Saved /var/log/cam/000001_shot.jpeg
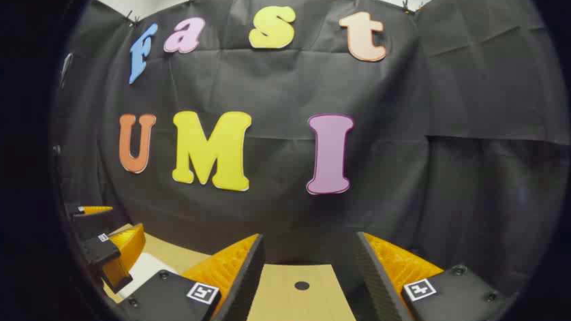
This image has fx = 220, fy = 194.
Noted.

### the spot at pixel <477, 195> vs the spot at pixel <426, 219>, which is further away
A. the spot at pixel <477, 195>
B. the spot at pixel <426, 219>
B

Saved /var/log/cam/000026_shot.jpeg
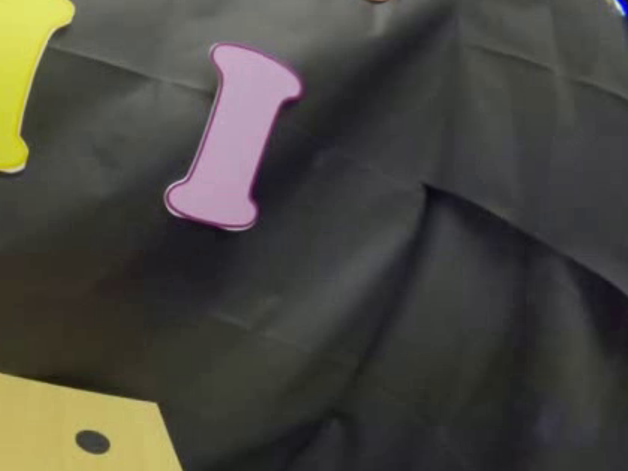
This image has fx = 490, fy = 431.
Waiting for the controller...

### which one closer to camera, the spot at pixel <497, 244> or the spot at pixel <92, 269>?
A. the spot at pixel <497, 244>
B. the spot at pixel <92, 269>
B

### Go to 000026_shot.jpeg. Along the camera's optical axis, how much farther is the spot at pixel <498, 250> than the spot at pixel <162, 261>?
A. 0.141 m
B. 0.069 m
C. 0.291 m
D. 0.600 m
A

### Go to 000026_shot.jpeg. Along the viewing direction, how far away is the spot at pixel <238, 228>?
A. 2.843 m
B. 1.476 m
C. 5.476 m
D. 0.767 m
D

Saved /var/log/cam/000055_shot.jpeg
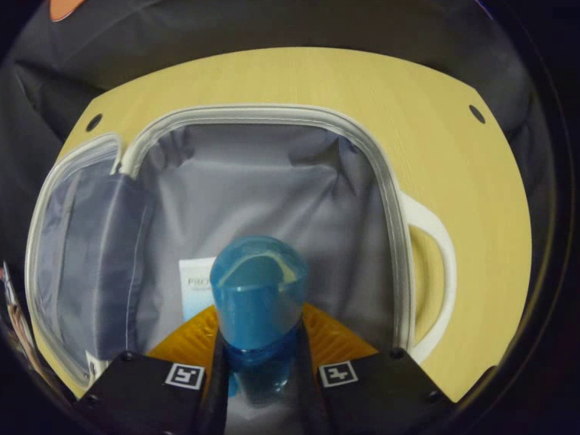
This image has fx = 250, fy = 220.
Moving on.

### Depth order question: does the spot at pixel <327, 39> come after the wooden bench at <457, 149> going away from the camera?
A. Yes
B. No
A

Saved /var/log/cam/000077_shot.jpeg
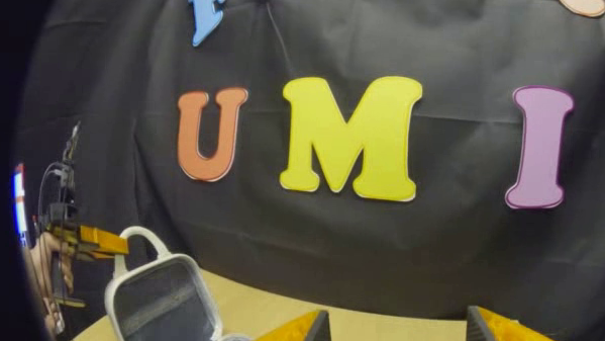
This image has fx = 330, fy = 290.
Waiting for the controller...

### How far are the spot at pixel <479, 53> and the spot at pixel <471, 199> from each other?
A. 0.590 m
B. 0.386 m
B

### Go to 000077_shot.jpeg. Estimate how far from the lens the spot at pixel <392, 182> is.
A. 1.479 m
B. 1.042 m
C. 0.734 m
C

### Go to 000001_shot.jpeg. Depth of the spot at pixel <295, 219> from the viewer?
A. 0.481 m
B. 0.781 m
B

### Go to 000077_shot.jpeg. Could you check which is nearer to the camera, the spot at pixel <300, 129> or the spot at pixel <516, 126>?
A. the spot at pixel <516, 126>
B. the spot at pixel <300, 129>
A

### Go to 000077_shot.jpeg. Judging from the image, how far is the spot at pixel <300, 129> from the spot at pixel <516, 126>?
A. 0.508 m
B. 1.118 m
A

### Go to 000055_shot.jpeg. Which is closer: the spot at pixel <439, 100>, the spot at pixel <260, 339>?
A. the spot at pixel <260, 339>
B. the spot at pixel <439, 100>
A

